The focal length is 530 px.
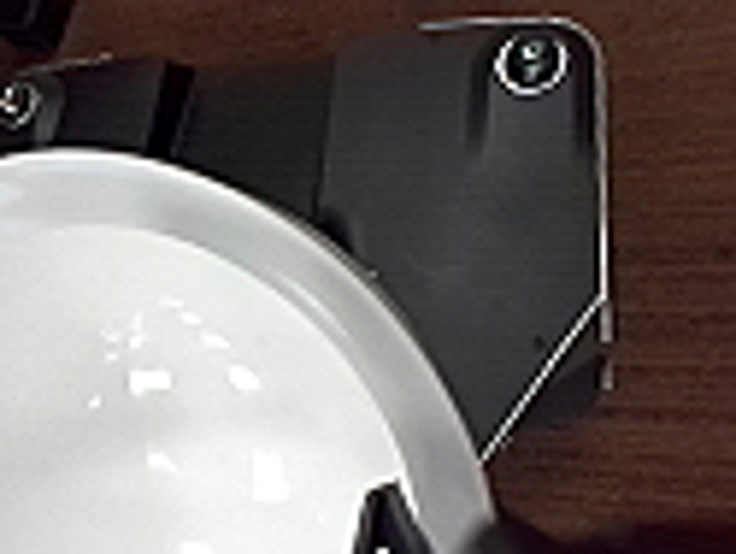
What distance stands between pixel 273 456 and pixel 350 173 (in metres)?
0.334

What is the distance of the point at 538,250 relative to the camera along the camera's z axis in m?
0.405

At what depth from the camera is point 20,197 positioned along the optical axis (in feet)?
0.467

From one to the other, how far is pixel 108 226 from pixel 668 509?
28.96 inches

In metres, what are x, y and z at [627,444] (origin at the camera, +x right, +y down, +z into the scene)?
(0.244, 0.159, 0.513)

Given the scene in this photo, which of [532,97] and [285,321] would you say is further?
[532,97]

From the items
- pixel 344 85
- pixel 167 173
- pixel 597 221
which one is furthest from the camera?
pixel 344 85

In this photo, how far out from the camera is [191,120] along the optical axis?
0.579m

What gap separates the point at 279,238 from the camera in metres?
0.140

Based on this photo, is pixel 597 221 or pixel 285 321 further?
pixel 597 221

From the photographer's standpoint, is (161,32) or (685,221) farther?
(161,32)

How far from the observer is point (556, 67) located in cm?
43.3

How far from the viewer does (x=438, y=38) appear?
0.471 metres

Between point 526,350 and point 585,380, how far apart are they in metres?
0.098

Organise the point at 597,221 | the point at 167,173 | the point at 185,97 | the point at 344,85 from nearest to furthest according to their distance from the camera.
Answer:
the point at 167,173
the point at 597,221
the point at 344,85
the point at 185,97

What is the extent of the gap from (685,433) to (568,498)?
128mm

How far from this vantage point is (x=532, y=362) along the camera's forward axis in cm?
38.3

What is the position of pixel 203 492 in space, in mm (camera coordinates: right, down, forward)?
(-49, 64, 155)

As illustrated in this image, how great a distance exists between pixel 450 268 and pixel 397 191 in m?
0.080

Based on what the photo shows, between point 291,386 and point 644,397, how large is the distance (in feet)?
1.487

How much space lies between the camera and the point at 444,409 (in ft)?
0.467

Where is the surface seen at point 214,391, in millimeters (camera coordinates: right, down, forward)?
(-44, 33, 151)

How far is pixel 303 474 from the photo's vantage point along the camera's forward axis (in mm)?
152
